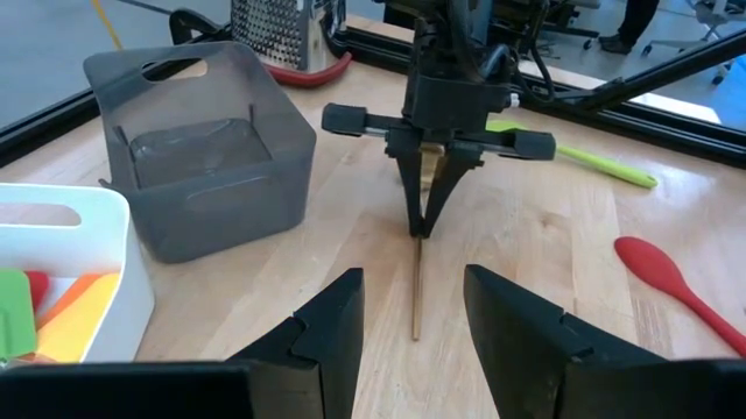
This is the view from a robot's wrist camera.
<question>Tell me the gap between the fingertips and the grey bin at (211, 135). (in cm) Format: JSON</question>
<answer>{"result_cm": 34.2}</answer>
